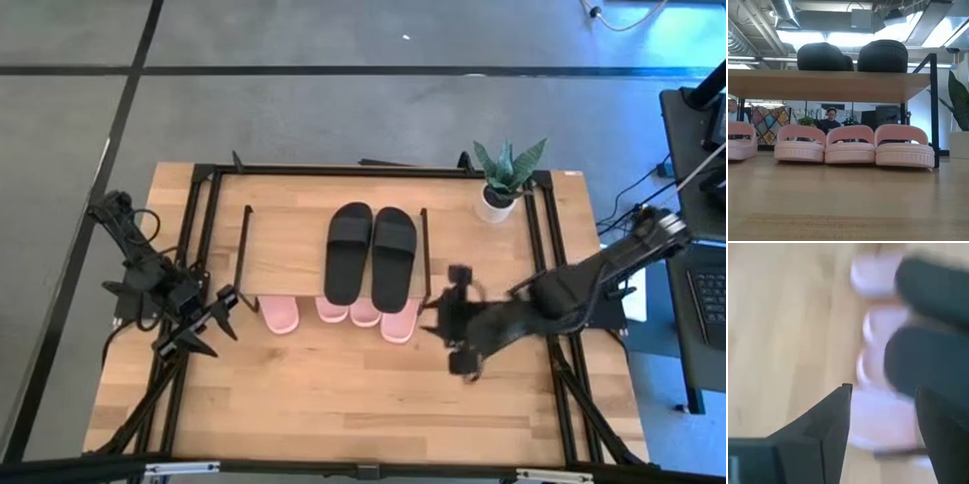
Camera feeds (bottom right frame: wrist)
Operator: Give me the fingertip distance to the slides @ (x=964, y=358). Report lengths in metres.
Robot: 0.169 metres
